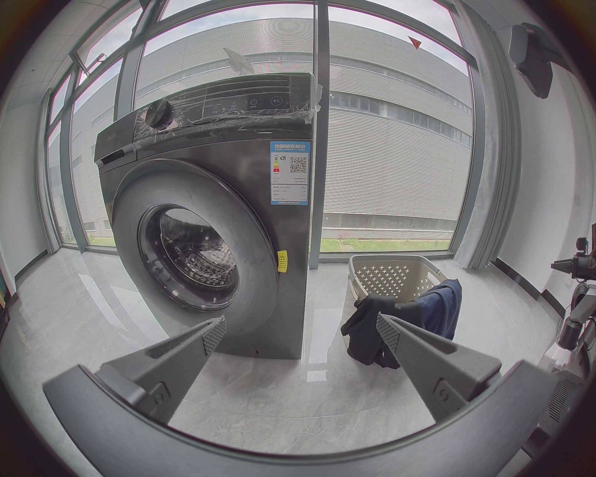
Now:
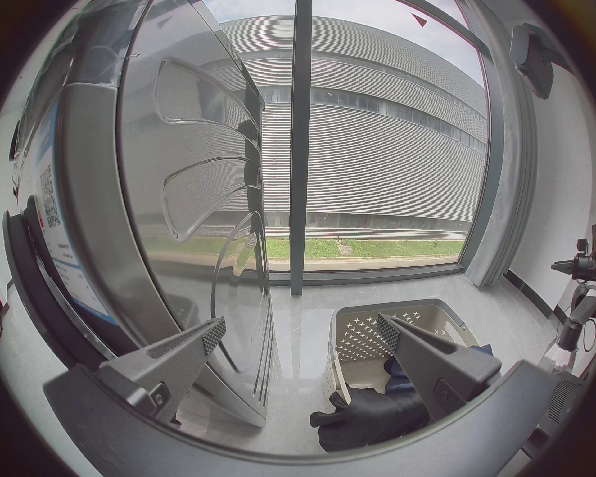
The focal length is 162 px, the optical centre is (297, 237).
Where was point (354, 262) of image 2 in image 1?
[358, 245]
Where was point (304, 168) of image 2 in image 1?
[323, 166]
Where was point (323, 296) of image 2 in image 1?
[335, 270]
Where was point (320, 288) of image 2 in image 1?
[332, 265]
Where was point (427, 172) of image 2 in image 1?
[417, 172]
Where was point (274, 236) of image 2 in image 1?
hidden
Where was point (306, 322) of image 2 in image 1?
[323, 287]
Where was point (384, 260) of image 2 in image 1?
[383, 244]
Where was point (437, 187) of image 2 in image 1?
[426, 184]
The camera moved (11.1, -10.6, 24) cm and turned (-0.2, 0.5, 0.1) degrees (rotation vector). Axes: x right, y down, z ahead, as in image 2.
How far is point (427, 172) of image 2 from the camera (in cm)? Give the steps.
In image 1: (417, 172)
Lens distortion: too large to triangulate
Depth by eye ≈ 77.5 cm
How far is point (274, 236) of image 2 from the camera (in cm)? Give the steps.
In image 1: hidden, so can't triangulate
Depth by eye ≈ 89.2 cm
